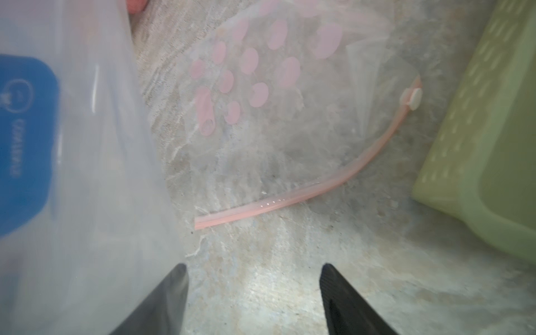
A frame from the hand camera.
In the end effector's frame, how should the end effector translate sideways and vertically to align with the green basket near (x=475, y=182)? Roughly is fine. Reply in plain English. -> It's 92 mm to the right and 47 mm up in the gripper's frame.
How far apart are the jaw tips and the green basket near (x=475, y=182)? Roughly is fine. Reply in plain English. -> I'd put it at 104 mm.
